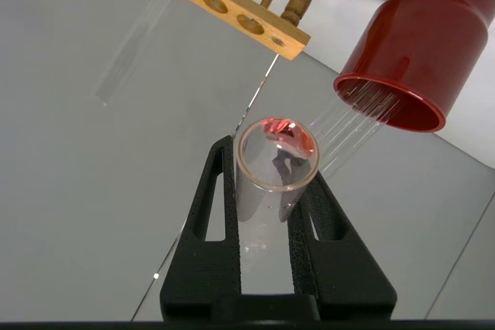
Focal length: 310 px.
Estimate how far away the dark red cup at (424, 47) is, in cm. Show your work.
True size ~ 7.4 cm
Opposite edges: (371, 20), (470, 71)
Apparent size = sqrt((470 - 371)**2 + (71 - 20)**2) = 111 px
Depth = focal length * true size / apparent size = 310 * 7.4 / 111 = 20.7 cm
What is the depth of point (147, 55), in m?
0.409
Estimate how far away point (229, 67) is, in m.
0.421
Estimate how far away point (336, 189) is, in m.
0.454
